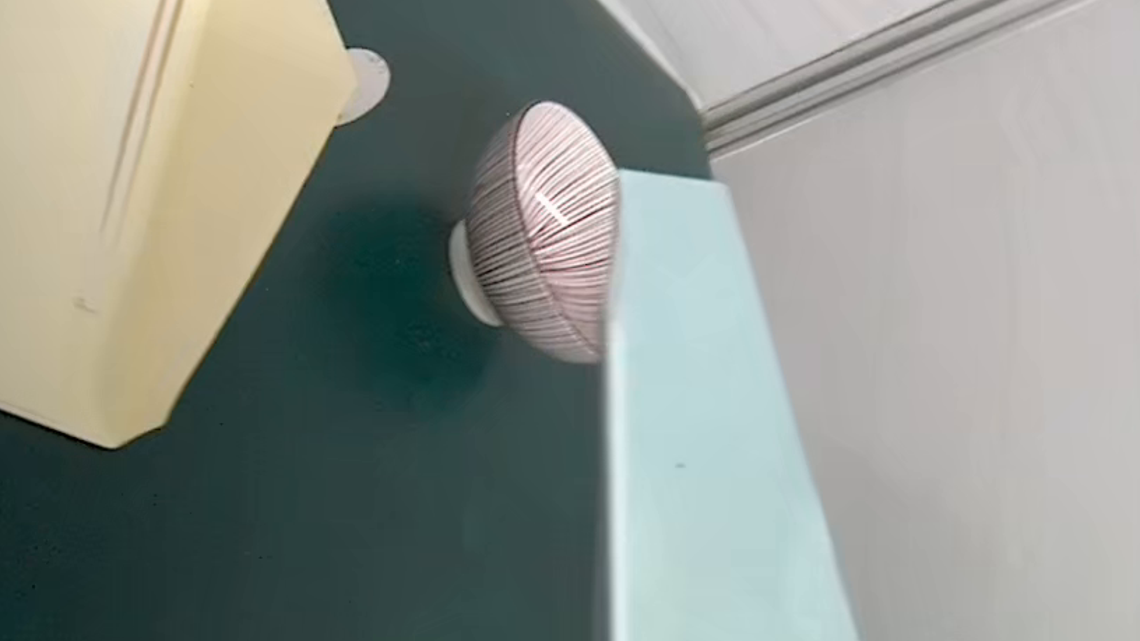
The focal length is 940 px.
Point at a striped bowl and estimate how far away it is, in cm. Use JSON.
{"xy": [562, 217], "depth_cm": 45.9}
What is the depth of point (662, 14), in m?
0.722
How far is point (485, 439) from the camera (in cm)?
40.1
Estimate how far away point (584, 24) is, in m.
0.638
